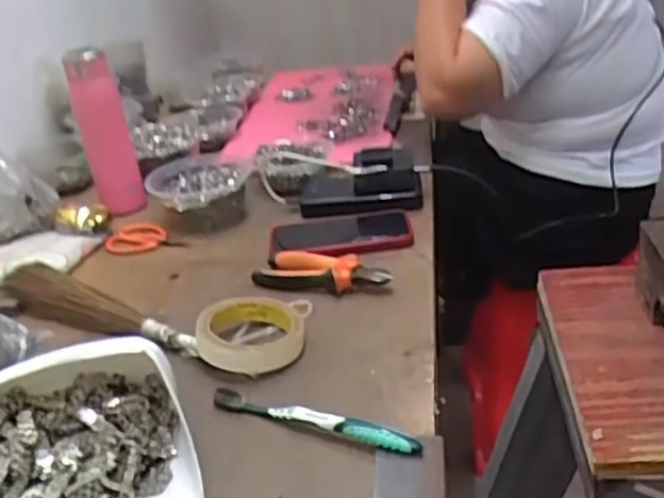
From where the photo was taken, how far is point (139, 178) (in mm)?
995

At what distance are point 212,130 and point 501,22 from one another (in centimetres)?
49.0

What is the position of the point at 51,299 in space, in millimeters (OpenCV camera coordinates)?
(-297, 54, 776)

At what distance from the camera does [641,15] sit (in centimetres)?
108.0

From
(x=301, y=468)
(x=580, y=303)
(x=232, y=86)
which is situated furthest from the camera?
(x=232, y=86)

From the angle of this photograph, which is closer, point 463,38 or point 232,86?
point 463,38

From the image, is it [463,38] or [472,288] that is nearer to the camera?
[463,38]

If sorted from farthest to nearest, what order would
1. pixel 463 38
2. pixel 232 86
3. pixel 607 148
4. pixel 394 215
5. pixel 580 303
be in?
1. pixel 232 86
2. pixel 607 148
3. pixel 463 38
4. pixel 394 215
5. pixel 580 303

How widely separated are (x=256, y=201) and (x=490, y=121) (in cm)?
46.3

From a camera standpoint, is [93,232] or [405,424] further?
[93,232]

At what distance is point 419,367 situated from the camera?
0.631 meters

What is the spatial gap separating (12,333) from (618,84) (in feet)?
2.962

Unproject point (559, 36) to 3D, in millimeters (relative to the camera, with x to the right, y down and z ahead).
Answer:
(338, -316, 1070)

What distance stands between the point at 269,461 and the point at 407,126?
85.1 centimetres

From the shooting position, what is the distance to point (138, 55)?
4.529 feet

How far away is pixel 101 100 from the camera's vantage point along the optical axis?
955mm

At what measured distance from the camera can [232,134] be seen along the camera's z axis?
126.1 centimetres

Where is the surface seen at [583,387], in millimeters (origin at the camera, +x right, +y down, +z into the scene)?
(220, 121, 627)

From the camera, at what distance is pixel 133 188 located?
100.2 cm

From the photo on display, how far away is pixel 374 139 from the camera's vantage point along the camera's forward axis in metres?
1.124

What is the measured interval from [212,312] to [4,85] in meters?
0.715

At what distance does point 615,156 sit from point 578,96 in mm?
114

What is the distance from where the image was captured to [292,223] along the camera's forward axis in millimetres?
929
